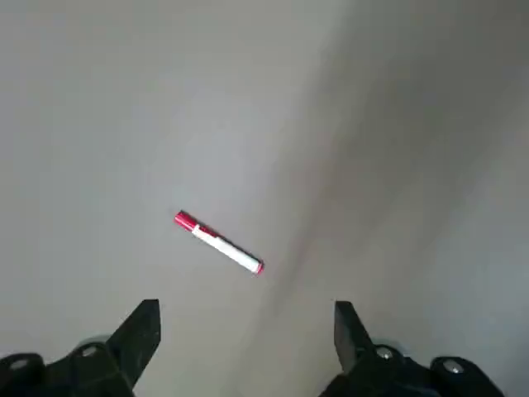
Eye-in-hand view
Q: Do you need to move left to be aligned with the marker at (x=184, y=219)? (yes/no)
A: yes
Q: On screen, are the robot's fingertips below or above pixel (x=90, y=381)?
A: Above.
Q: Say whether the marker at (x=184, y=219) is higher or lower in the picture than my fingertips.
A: Higher.
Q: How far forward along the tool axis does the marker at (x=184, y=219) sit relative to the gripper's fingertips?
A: 0.277 m.
